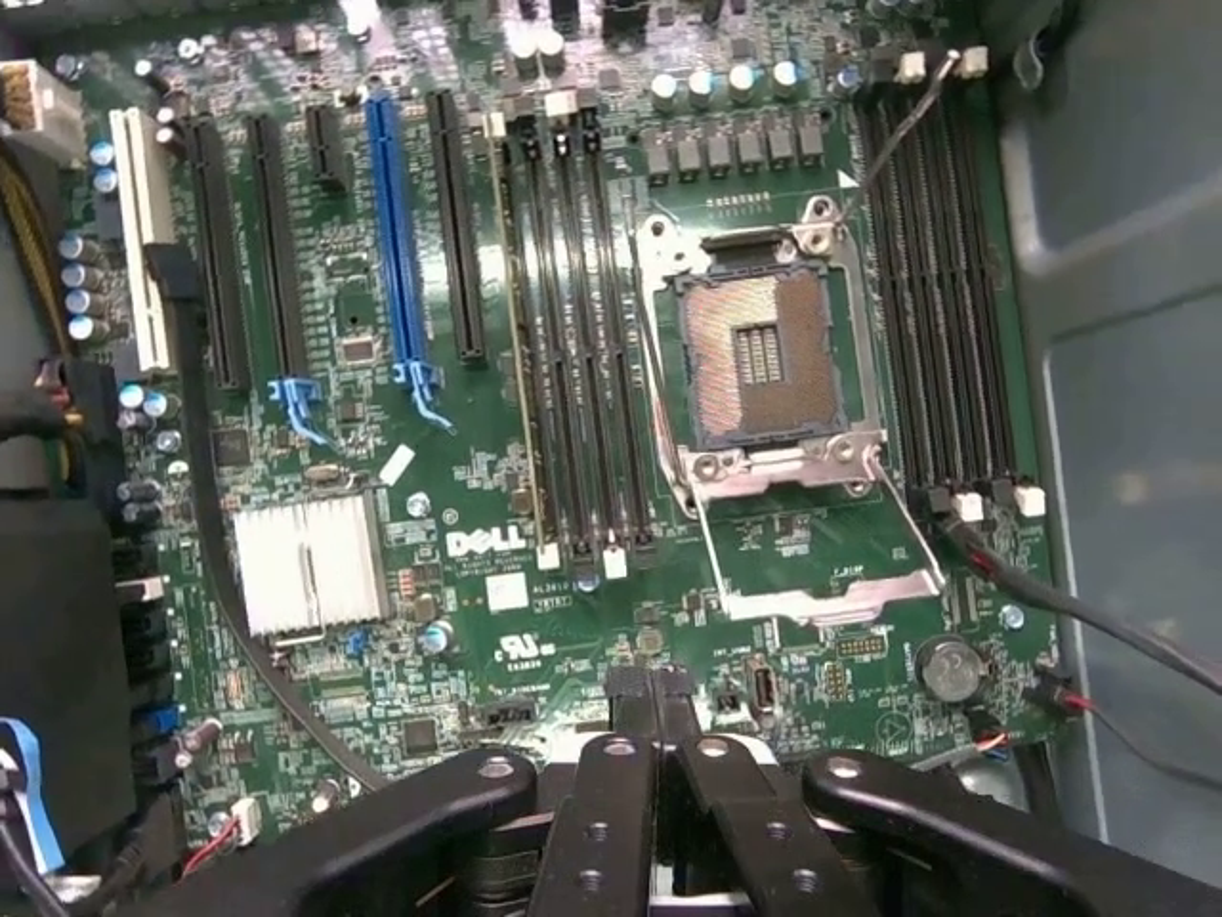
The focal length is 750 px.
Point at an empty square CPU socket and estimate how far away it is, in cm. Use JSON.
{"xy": [760, 373], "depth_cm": 25.3}
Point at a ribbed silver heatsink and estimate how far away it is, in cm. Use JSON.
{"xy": [306, 558], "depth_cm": 24.4}
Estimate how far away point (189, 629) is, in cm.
25.6
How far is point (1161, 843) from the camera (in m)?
0.22
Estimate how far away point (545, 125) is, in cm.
24.7
